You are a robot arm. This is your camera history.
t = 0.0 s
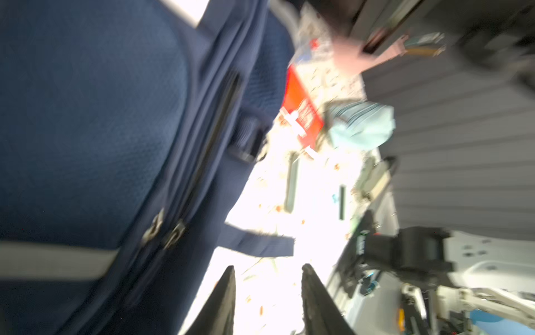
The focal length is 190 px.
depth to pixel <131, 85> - 7.8 cm
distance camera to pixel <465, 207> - 50.9 cm
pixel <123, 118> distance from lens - 7.8 cm
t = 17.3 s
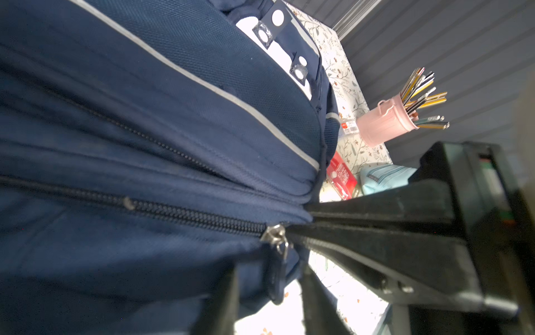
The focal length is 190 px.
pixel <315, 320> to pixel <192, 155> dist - 7.8 cm
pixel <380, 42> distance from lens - 63.1 cm
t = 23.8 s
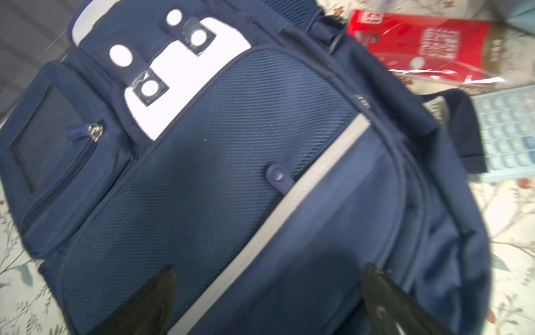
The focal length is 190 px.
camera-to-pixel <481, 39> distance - 20.5 cm
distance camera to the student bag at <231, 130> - 13.4 cm
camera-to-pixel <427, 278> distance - 10.7 cm
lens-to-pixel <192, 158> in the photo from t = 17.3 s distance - 8.7 cm
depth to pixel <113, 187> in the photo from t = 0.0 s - 8.2 cm
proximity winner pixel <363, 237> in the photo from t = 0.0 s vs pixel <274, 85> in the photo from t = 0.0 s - Pixel <274, 85> in the photo from t = 0.0 s
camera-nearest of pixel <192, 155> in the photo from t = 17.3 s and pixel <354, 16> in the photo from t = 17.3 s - Pixel <192, 155> in the photo from t = 17.3 s
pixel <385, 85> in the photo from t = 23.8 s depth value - 14.6 cm
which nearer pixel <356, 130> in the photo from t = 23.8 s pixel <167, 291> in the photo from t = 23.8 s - Pixel <167, 291> in the photo from t = 23.8 s
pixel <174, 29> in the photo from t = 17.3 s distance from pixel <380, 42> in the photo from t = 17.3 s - 74.3 cm
